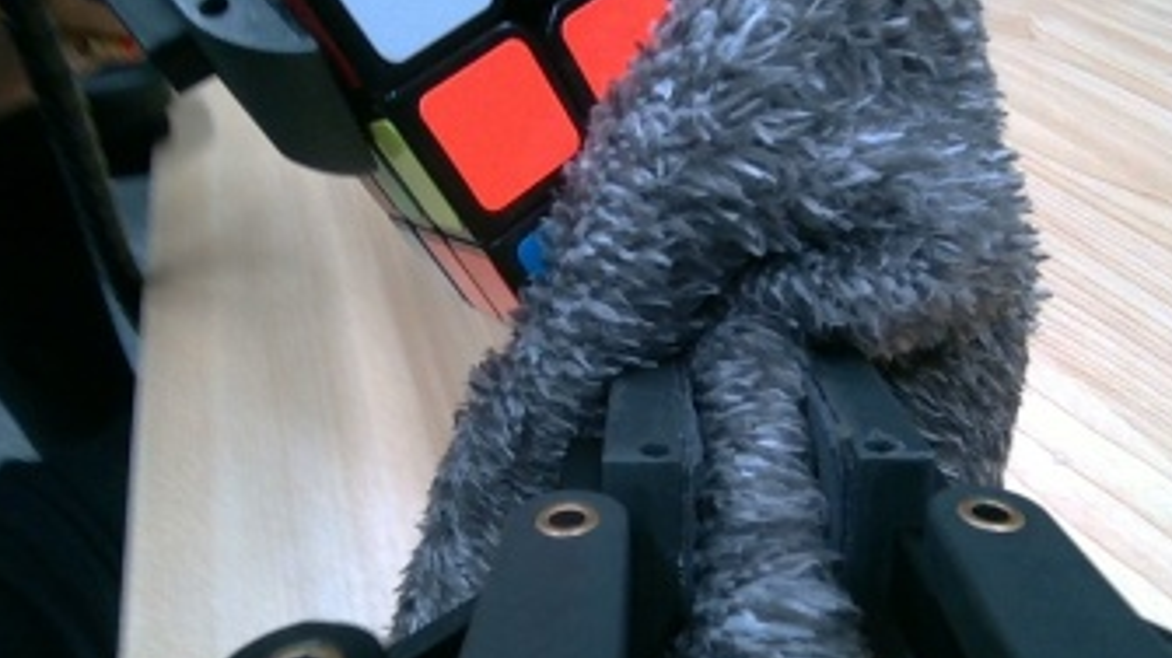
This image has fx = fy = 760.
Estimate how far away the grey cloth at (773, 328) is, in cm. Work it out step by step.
Real span ≈ 6.7 cm
Opposite edges: (546, 247), (1014, 414)
Span in pixels = √((1014 − 546)² + (414 − 247)²) = 497 px
Distance = focal length × real span ÷ span in pixels = 760 × 6.7 ÷ 497 = 10.2 cm
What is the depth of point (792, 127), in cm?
8.9
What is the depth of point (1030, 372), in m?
0.225
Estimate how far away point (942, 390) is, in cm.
10.0
